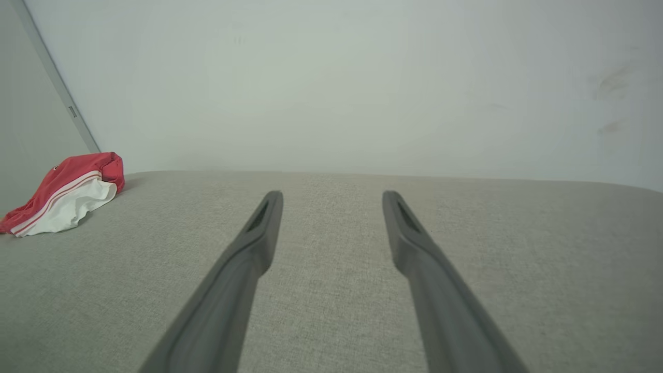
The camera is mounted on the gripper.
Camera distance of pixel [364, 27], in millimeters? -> about 507 millimeters
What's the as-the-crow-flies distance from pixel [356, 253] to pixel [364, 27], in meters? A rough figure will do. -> about 0.46 meters
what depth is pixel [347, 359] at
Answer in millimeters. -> about 180 millimeters
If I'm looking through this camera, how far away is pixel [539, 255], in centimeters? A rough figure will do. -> about 24 centimeters
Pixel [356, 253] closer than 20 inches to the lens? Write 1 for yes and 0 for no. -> 1
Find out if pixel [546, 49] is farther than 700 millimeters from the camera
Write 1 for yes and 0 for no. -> 0
